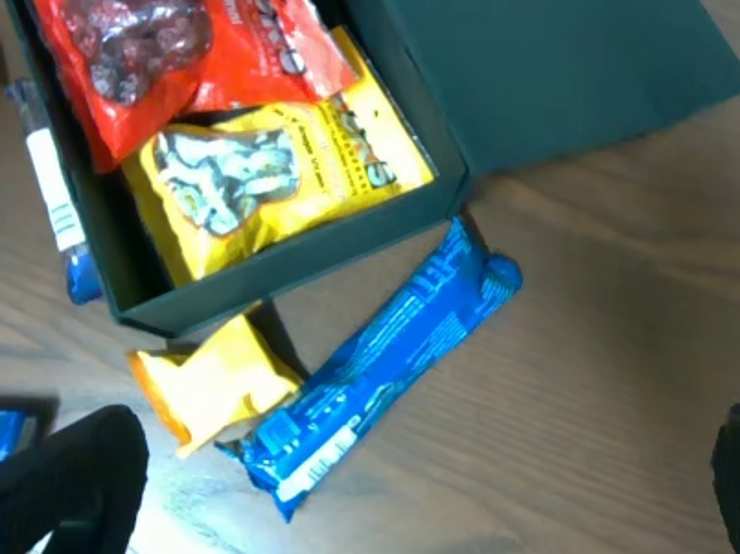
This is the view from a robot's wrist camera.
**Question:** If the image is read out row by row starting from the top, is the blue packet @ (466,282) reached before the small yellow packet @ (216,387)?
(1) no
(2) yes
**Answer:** 2

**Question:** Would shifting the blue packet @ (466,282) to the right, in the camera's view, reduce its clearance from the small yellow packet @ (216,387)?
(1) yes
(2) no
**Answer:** 2

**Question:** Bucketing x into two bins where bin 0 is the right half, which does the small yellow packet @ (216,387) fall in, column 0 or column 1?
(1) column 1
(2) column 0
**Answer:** 1

